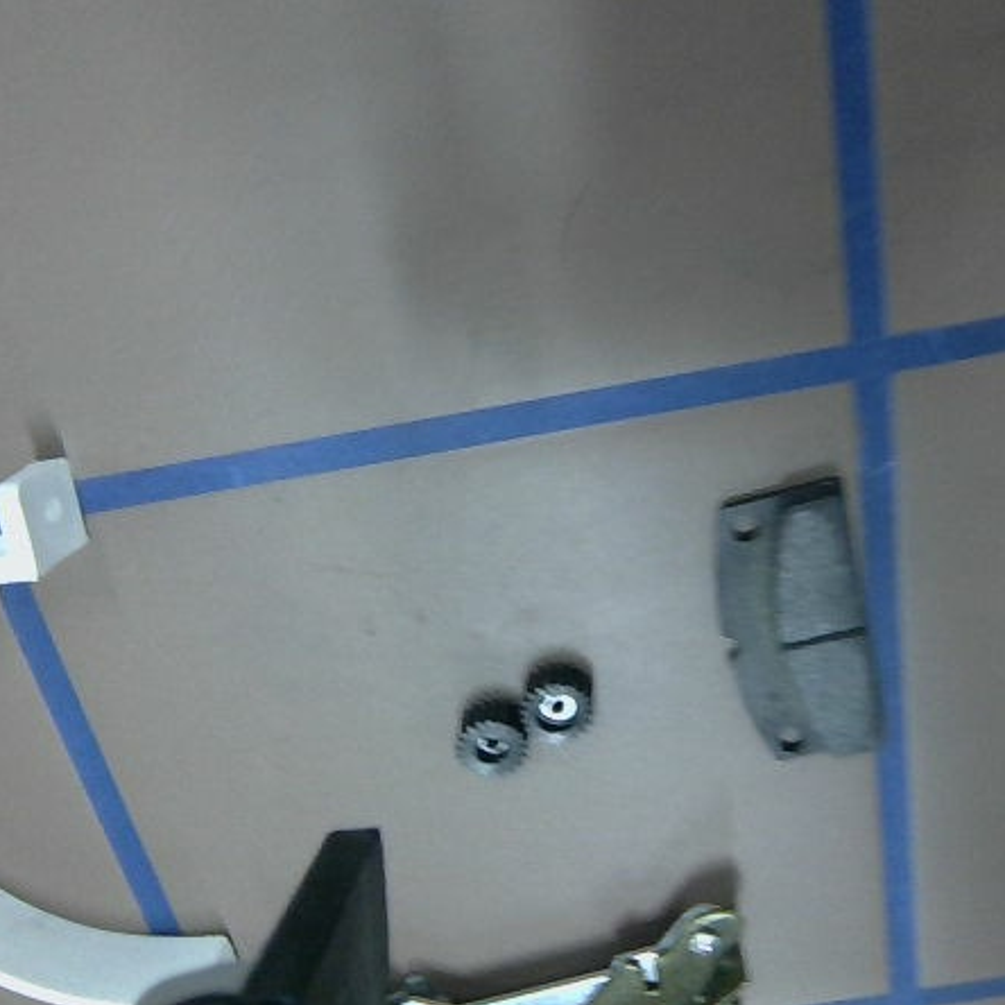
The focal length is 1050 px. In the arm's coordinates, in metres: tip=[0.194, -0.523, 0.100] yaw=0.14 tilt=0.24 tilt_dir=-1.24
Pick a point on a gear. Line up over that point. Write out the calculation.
Gear: pixel (492, 743)
Where the gripper would land: (640, 508)
Offset right in the picture ≈ -0.046 m
Offset up in the picture ≈ -0.074 m
Picture right, in the arm's axes = (cos(yaw), sin(yaw)) = (cos(0.14), sin(0.14)) = (0.990, 0.140)
Picture up, in the arm's axes = (-sin(yaw), cos(yaw)) = (-0.140, 0.990)
Move = offset right · picture right + offset up · picture up = -0.046 · (0.990, 0.140) + (-0.074) · (-0.140, 0.990) = (-0.035, -0.080) m
Target = tip + move = (0.194, -0.523) + (-0.035, -0.080) = (0.159, -0.603) m
Distance to move = √((-0.035)² + (-0.080)²) = 0.087 m
Lined up to begin with (within 0.02 m)? 0.087 ≥ 0.02, so no
